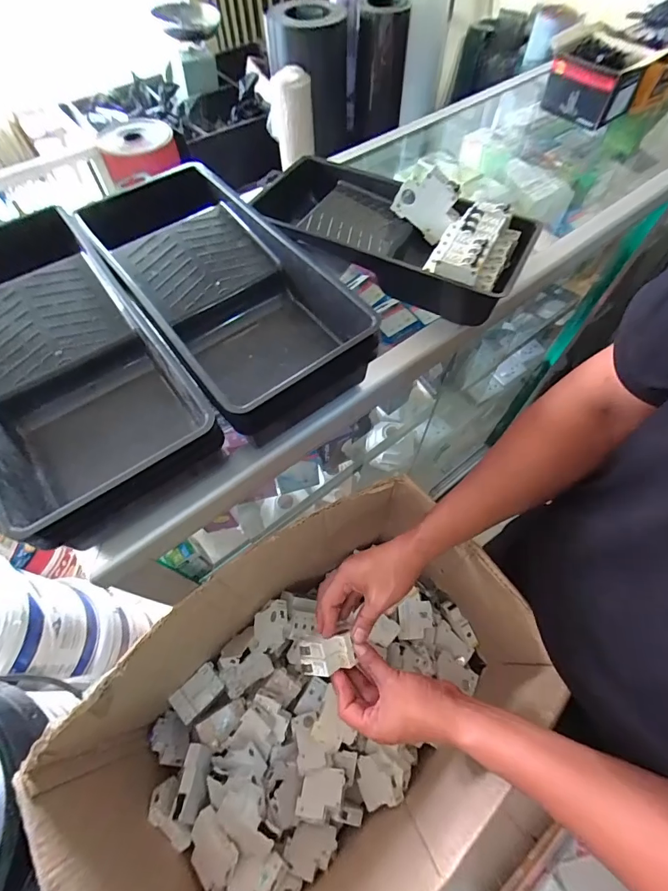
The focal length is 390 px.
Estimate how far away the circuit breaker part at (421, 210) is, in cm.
48.5
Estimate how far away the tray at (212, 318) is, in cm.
40.3
